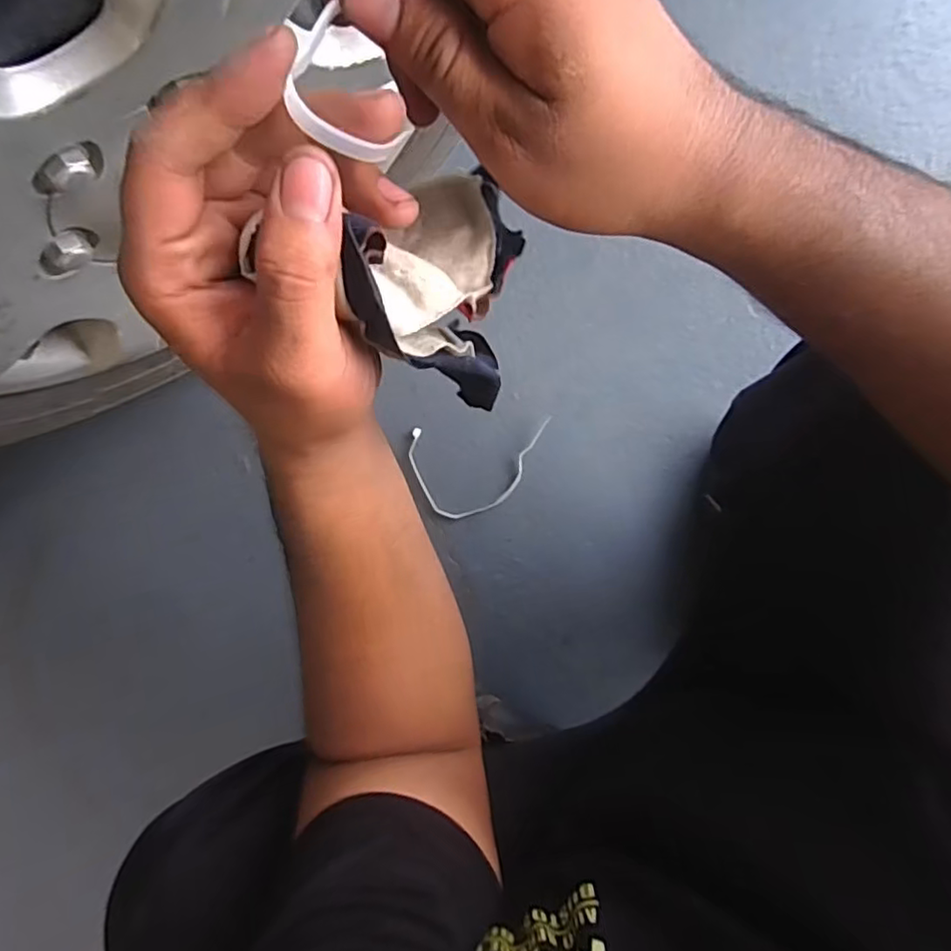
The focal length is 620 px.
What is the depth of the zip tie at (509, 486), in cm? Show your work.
Endpoints: (409, 433), (550, 422)
Physical size ~ 16.4 cm
Apparent size = sqrt((550 - 409)**2 + (433 - 422)**2) = 141 px
Distance = focal length * physical size / apparent size = 620 * 16.4 / 141 = 72.1 cm
